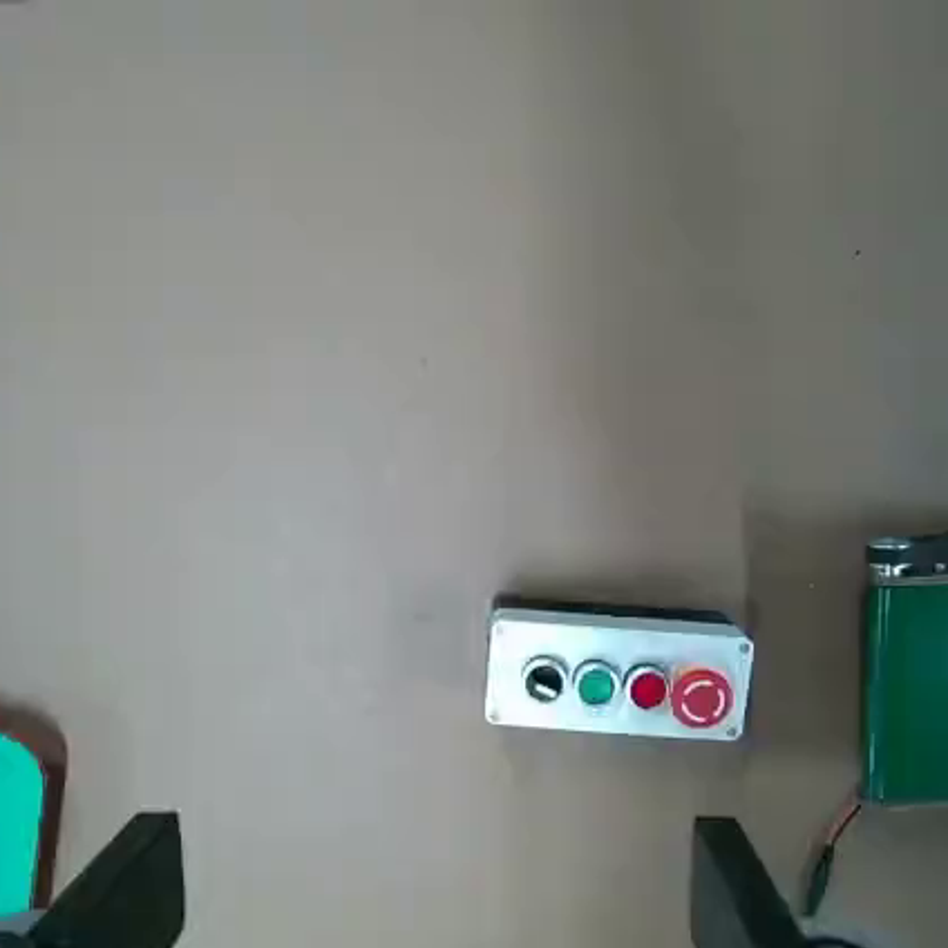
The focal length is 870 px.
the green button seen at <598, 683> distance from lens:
55 cm
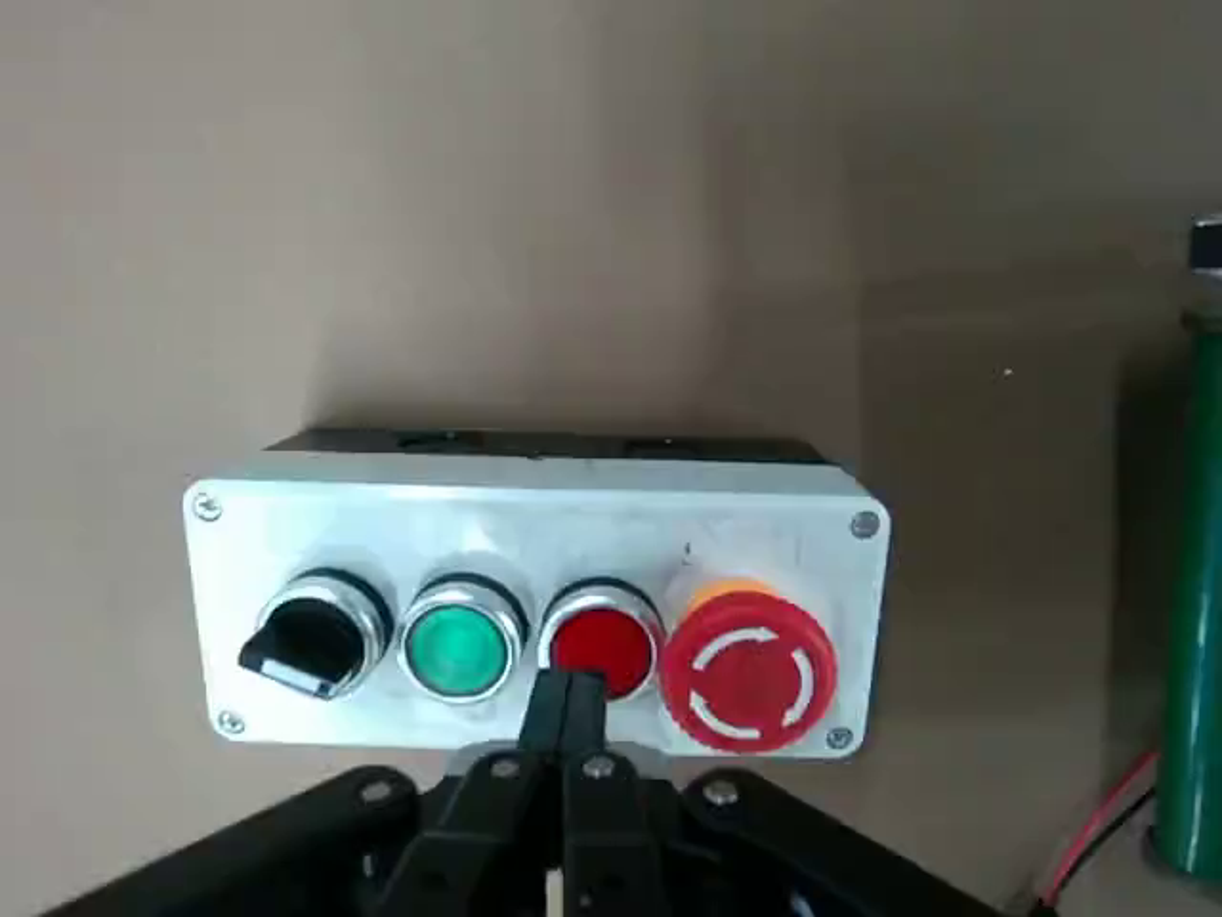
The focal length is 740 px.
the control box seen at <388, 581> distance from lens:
18 cm
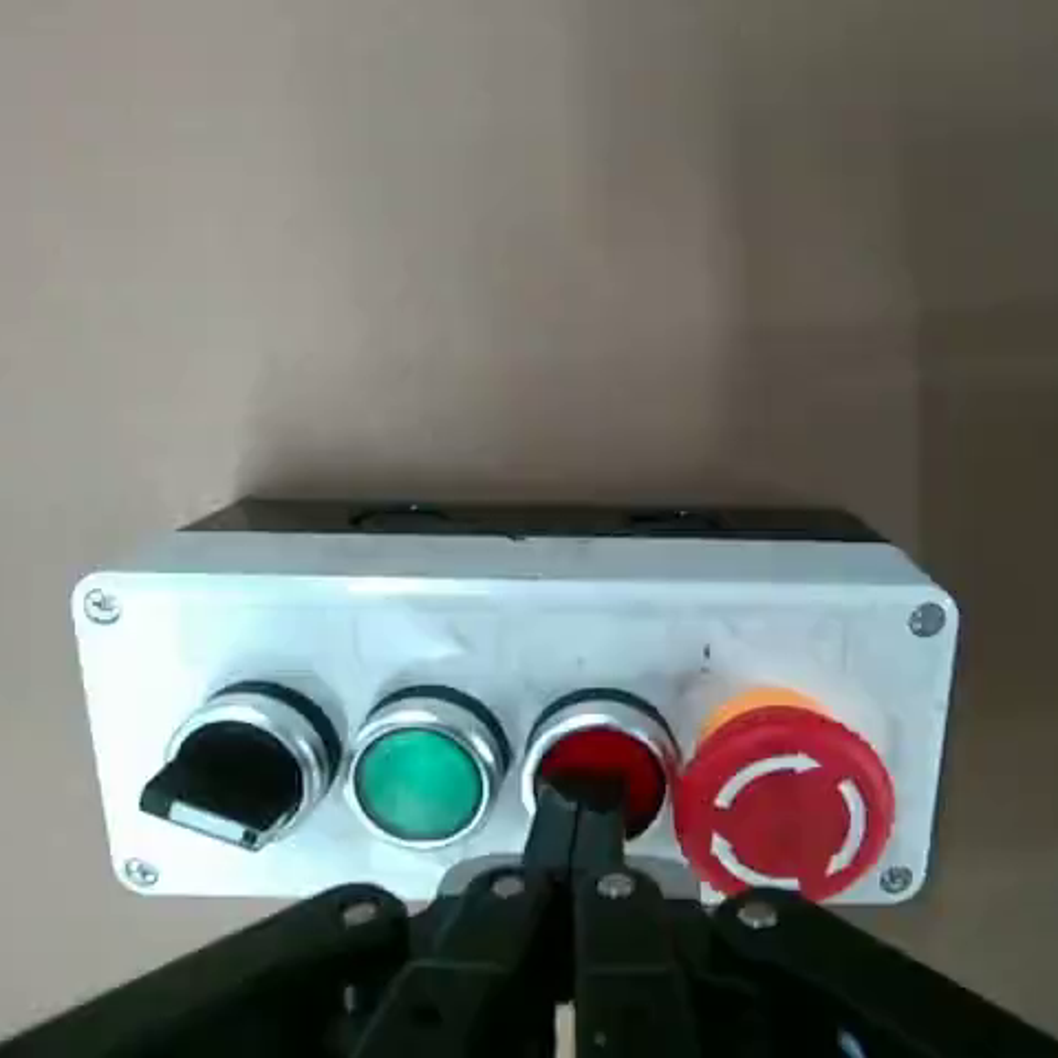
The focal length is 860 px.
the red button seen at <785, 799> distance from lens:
15 cm
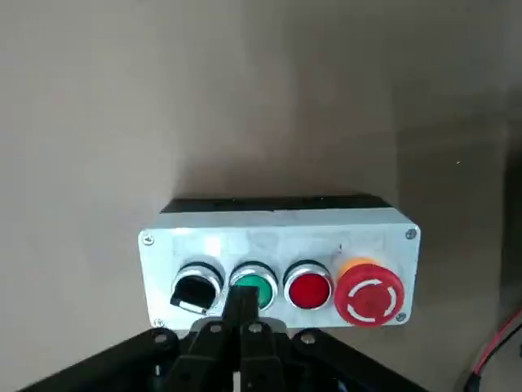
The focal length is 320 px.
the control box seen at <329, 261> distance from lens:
19 cm
